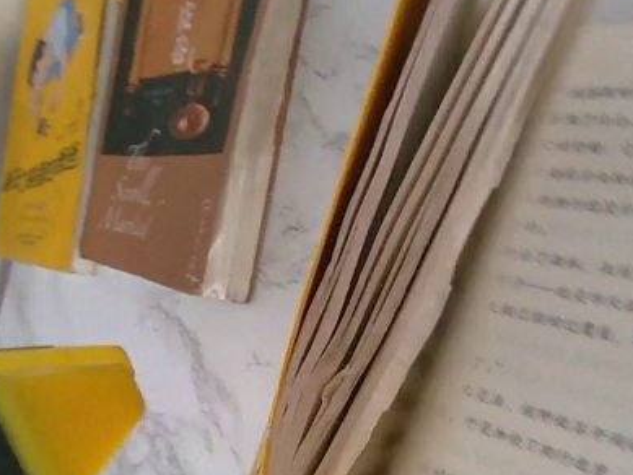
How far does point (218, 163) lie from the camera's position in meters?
0.287

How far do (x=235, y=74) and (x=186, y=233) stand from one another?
0.075 meters

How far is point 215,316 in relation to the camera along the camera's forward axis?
0.313 meters

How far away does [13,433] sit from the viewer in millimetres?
122

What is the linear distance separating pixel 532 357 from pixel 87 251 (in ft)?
0.878

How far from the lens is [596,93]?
21.1 centimetres

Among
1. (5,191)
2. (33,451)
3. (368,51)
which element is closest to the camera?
(33,451)

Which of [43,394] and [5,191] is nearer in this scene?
[43,394]

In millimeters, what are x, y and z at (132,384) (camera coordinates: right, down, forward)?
(-45, 36, 150)

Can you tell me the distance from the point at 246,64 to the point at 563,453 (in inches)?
7.88

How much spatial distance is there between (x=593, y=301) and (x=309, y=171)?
131mm

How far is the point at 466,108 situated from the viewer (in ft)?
0.759

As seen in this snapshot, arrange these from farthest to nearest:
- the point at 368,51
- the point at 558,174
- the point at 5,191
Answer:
the point at 5,191 → the point at 368,51 → the point at 558,174

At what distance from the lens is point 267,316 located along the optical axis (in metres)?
0.290

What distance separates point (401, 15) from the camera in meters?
0.246

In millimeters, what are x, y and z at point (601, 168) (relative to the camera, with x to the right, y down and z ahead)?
(86, -20, 206)

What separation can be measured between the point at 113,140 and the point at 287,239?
0.146 metres

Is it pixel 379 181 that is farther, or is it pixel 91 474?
pixel 379 181

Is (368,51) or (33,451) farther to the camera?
(368,51)

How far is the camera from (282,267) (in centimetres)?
28.8

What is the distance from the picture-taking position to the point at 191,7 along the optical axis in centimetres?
33.3

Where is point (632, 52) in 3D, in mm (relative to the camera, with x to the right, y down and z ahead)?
(94, -55, 207)
